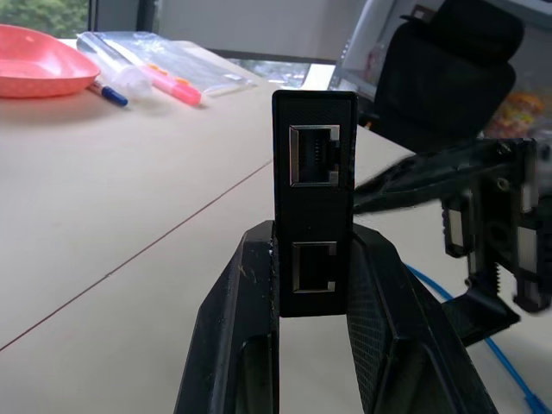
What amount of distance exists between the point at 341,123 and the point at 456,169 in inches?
2.49

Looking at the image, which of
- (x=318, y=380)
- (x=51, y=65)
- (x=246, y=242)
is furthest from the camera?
(x=51, y=65)

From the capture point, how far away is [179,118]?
0.425 metres

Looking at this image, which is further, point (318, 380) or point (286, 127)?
point (318, 380)

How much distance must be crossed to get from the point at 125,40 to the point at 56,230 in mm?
474

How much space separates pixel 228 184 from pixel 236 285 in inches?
10.49

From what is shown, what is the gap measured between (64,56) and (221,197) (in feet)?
0.946

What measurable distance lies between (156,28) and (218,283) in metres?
0.917

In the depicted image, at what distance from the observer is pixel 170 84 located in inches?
18.74

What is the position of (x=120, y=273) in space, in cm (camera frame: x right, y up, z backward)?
(-9.4, -3.9, -20.4)

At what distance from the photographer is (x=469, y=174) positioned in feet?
0.409

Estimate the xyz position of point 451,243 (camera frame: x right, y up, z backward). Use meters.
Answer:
(0.091, -0.018, -0.175)

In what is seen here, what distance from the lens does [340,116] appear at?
0.085 meters

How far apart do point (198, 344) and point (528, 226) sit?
136 millimetres

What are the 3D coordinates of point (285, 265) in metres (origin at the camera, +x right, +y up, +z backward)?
(0.003, -0.015, -0.090)

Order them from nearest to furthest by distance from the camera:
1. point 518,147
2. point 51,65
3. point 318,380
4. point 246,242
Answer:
point 246,242, point 518,147, point 318,380, point 51,65

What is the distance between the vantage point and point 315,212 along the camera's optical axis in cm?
8.7

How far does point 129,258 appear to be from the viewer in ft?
0.707

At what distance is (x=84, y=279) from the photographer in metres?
0.193

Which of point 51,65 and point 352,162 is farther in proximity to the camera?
point 51,65

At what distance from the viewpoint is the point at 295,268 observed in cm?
9.0

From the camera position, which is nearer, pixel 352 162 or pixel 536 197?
pixel 352 162

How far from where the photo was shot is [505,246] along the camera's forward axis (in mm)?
149
